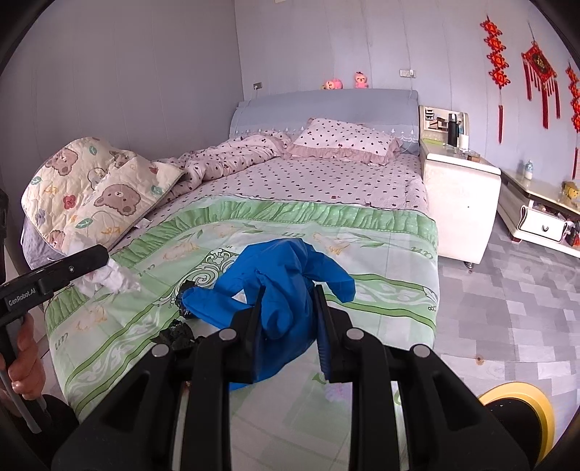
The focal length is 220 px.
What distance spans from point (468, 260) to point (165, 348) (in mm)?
1428

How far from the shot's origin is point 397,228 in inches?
22.76

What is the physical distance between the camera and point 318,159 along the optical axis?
1545 mm

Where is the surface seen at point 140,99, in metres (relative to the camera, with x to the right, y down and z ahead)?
(-1.315, -1.184, 1.331)

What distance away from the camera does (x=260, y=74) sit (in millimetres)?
2158

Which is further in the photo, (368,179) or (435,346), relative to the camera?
(368,179)

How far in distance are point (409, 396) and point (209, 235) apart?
0.722m

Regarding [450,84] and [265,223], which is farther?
[450,84]

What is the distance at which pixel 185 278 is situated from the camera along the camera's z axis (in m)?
0.512

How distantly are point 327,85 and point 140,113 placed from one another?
1795 mm

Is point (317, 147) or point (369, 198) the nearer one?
point (369, 198)

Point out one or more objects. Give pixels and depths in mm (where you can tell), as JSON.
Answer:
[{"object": "yellow-rimmed bin", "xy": [522, 405]}, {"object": "blue rubber glove", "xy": [286, 286], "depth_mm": 97}, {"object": "white nightstand", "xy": [458, 195], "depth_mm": 879}]

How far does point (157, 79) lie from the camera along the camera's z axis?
139.7 cm

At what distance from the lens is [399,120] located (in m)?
1.500

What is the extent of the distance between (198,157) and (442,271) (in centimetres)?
198.4

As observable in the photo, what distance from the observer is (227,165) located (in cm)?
139.7

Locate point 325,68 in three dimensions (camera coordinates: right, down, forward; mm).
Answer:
(355, -1732, 1820)

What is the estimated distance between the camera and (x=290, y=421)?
0.211 metres
